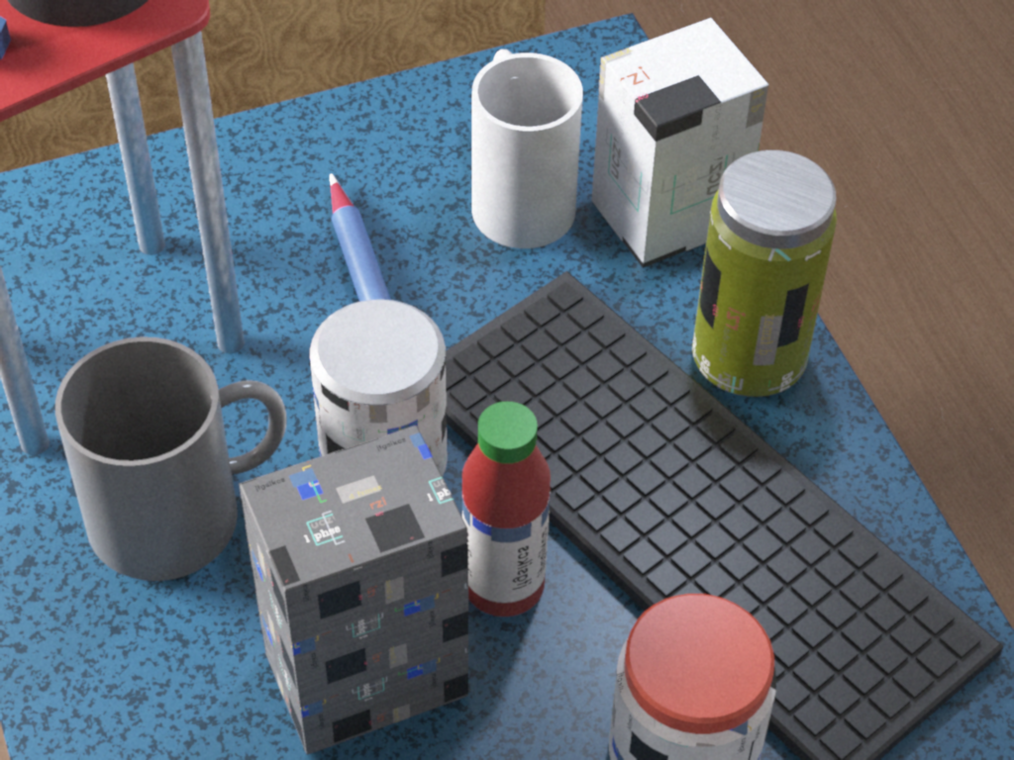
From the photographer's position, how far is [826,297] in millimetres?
2386

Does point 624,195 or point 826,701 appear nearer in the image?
point 826,701

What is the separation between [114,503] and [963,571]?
478mm

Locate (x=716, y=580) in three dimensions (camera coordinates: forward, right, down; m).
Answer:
(1.141, 0.117, 0.112)

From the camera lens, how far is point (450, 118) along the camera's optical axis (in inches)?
54.52

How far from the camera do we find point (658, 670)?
100.7 centimetres

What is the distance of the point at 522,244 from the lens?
131.1 cm

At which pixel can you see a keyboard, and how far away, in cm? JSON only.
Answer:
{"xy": [718, 522], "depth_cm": 116.9}

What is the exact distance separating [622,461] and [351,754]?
0.236 meters

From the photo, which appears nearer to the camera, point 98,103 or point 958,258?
point 98,103

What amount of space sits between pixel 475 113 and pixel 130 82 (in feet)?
0.685

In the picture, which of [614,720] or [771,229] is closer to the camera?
[614,720]

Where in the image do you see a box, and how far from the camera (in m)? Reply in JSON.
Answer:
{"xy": [360, 586], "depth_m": 0.984}

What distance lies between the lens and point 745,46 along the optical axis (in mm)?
2647

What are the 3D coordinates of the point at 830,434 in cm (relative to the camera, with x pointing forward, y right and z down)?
(122.5, 19.4, 3.3)

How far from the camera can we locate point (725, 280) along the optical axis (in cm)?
116.7

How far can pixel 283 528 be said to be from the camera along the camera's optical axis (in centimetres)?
98.1

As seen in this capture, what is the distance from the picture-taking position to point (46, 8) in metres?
1.032

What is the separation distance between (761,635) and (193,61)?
0.415 metres
